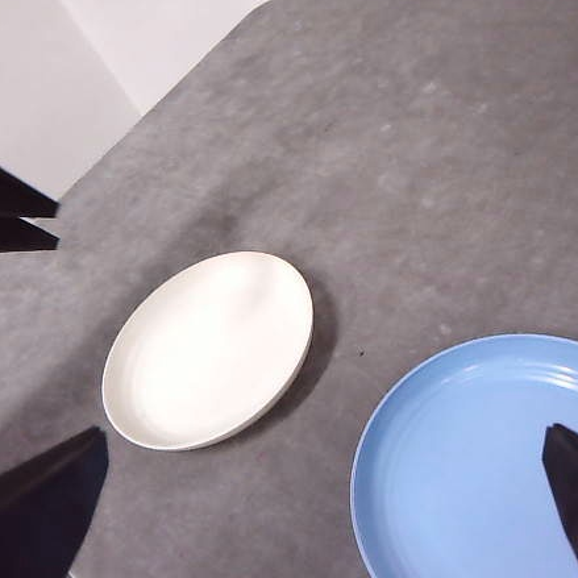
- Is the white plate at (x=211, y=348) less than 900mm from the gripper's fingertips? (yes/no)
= Yes.
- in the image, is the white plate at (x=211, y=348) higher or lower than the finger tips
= Higher.
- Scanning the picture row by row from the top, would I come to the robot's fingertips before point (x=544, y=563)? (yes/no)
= Yes.
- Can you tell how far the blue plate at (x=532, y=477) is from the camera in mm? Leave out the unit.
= 362
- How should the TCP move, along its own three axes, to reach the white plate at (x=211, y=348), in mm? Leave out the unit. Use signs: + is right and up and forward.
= (-102, -157, 374)
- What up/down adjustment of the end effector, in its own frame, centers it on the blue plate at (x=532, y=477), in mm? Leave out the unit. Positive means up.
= -158
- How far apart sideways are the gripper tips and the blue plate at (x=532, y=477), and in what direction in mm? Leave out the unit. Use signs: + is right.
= 125
